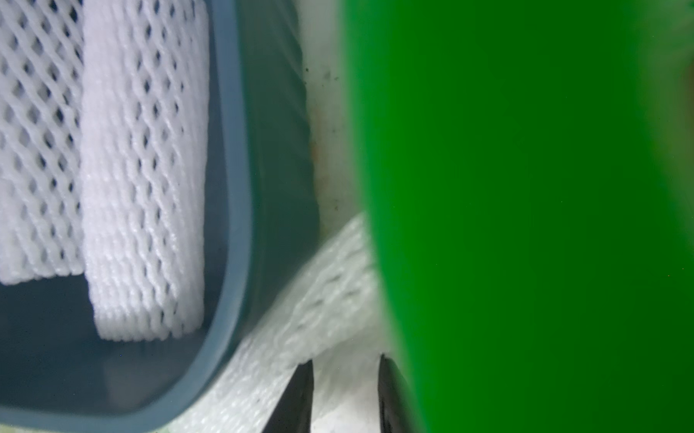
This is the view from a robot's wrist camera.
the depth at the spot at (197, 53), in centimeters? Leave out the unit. 11.3
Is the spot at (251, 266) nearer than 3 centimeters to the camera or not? no
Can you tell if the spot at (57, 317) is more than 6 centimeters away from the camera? yes
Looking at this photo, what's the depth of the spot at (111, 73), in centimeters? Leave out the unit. 10.3
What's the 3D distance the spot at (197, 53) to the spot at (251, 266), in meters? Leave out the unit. 0.103
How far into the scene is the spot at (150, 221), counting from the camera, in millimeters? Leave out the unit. 103
